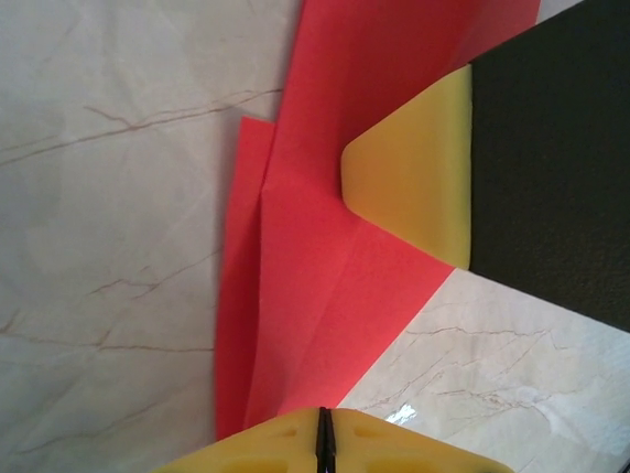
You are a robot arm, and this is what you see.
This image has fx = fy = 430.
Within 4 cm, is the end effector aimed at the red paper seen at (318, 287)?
Yes.
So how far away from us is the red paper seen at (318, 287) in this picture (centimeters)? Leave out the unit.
10.9
